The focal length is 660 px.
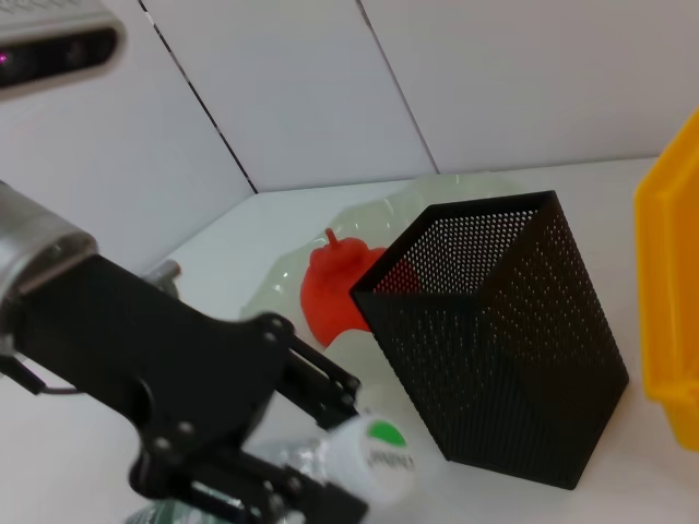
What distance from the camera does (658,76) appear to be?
18.88 inches

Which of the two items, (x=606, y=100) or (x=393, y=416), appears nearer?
(x=393, y=416)

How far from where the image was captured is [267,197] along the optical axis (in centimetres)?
97.0

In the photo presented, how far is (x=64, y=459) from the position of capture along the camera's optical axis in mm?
555

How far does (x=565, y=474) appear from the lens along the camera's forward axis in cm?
28.7

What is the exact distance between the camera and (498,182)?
1.585ft

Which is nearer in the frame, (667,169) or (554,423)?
(667,169)

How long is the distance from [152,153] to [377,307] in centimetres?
73.2

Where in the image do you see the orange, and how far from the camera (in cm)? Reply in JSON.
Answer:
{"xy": [333, 285], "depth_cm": 45.4}

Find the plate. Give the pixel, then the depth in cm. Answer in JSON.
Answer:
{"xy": [285, 285], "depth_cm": 51.8}

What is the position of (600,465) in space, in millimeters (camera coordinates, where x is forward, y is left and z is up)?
(294, -107, -89)

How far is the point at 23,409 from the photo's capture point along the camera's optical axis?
0.69m

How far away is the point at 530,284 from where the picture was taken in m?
0.27

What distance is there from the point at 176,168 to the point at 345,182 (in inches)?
10.85

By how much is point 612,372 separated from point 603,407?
0.02 m

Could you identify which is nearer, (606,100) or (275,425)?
(275,425)

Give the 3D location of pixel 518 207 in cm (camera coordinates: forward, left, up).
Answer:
(30.2, -7.3, 2.5)

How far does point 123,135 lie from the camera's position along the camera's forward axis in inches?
35.81

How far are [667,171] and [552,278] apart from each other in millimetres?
68
